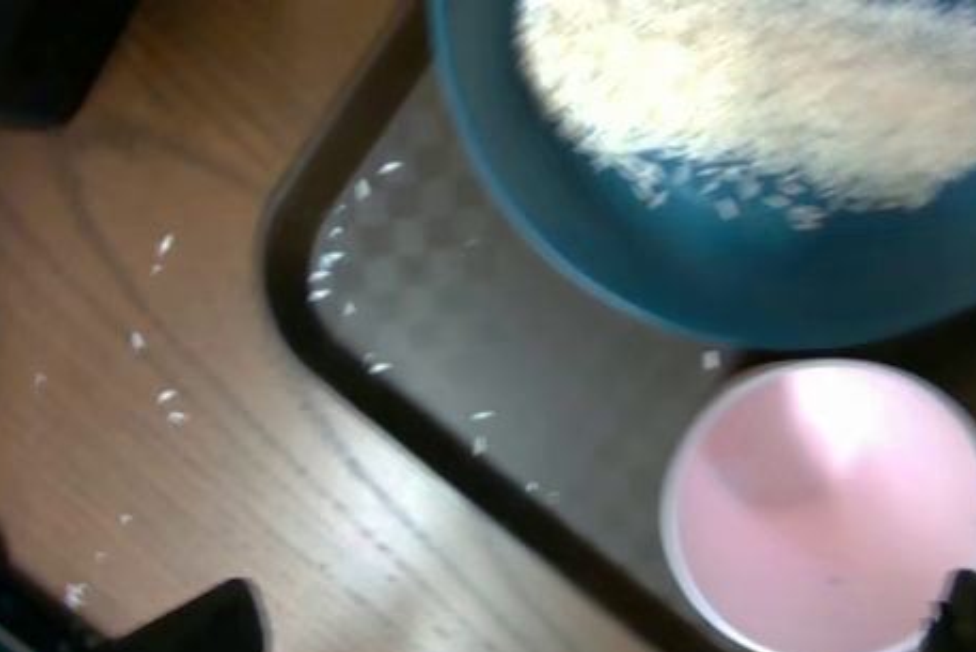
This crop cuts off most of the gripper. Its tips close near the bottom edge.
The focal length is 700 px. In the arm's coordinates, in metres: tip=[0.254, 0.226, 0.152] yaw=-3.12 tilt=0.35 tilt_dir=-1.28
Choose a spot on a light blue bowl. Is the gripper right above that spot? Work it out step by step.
Light blue bowl: at (752, 285)
Where the gripper would land: (632, 438)
Error right in the image ≈ 0.040 m
Error up in the image ≈ 0.054 m
Image right, in the arm's axes = (cos(yaw), sin(yaw)) = (cos(-3.12), sin(-3.12)) = (-1.000, -0.022)
Image up, in the arm's axes = (-sin(yaw), cos(yaw)) = (0.022, -1.000)
Move = error right × image right + error up × image up = 0.040 × (-1.000, -0.022) + 0.054 × (0.022, -1.000) = (-0.039, -0.055) m
New position = tip + move = (0.254, 0.226) + (-0.039, -0.055) = (0.215, 0.171) m
Length of the move = √((-0.039)² + (-0.055)²) = 0.067 m
Lined up (within 0.02 m)? 0.067 ≥ 0.02, so no
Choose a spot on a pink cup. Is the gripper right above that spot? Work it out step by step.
Pink cup: at (833, 499)
Where the gripper would land: (632, 438)
Error right in the image ≈ 0.069 m
Error up in the image ≈ -0.017 m
Image right, in the arm's axes = (cos(yaw), sin(yaw)) = (cos(-3.12), sin(-3.12)) = (-1.000, -0.022)
Image up, in the arm's axes = (-sin(yaw), cos(yaw)) = (0.022, -1.000)
Move = error right × image right + error up × image up = 0.069 × (-1.000, -0.022) + (-0.017) × (0.022, -1.000) = (-0.069, 0.015) m
New position = tip + move = (0.254, 0.226) + (-0.069, 0.015) = (0.185, 0.241) m
Length of the move = √((-0.069)² + 0.015²) = 0.071 m
Lined up (within 0.02 m)? 0.071 ≥ 0.02, so no
